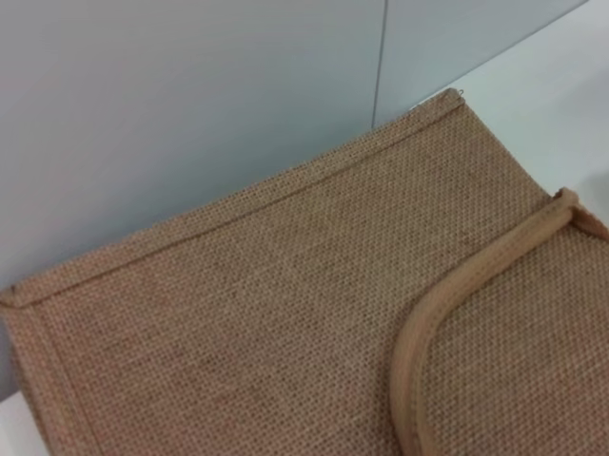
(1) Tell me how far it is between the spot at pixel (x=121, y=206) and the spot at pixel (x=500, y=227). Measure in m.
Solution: 0.178 m
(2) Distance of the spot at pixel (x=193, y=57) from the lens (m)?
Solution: 0.256 m
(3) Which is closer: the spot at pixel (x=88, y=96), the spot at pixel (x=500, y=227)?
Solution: the spot at pixel (x=88, y=96)
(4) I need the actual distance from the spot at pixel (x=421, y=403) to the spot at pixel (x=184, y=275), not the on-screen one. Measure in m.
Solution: 0.112 m
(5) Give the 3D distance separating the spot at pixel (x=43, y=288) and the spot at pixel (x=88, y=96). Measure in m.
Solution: 0.083 m
